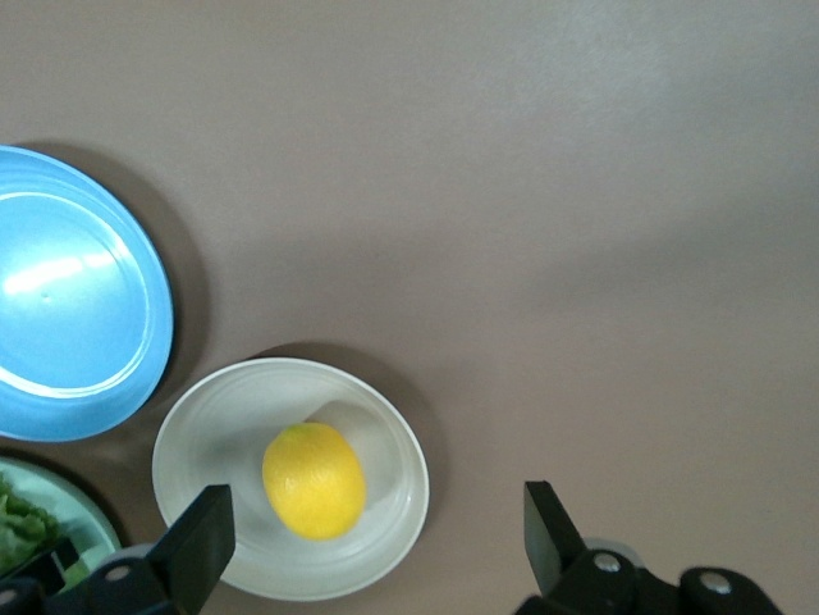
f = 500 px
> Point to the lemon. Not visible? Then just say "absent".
(314, 481)
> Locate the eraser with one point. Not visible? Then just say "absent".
absent
